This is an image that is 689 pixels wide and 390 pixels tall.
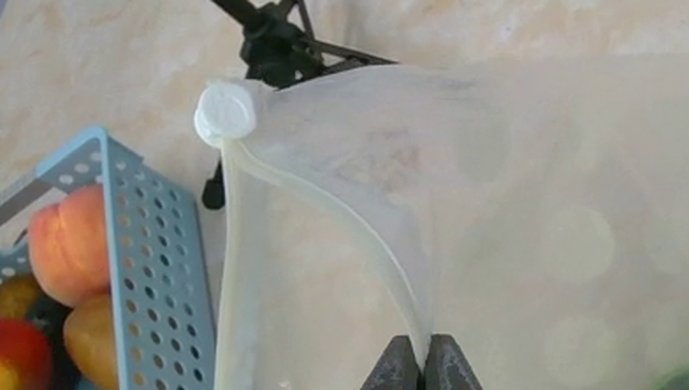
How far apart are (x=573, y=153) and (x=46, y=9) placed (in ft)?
2.02

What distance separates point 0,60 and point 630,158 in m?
0.68

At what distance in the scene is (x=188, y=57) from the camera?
625mm

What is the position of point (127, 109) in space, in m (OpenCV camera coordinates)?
(-0.172, -0.067, 0.645)

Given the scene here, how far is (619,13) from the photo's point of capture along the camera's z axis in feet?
1.31

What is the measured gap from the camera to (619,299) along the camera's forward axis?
1.076ft

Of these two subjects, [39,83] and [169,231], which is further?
[39,83]

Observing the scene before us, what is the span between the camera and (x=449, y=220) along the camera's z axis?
39.4cm

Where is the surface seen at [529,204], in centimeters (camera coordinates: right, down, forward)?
(9.3, 0.5, 37.2)

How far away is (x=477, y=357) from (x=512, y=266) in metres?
0.05

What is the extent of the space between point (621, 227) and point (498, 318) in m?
0.07

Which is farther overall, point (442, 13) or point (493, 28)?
point (442, 13)

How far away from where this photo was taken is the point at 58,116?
0.71 meters

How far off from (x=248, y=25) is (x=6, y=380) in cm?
24.3

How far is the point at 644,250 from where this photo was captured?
0.33 meters

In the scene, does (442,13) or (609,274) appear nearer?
(609,274)

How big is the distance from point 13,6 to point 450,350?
0.84 m

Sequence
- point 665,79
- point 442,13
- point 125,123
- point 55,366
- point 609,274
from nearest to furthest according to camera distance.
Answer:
point 609,274
point 665,79
point 442,13
point 55,366
point 125,123

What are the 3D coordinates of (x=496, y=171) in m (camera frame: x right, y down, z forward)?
(0.080, -0.012, 0.393)

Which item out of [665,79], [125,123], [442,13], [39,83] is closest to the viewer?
[665,79]

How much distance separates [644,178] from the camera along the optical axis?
348 mm

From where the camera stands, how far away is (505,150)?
0.40 m

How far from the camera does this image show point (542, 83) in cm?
40.7
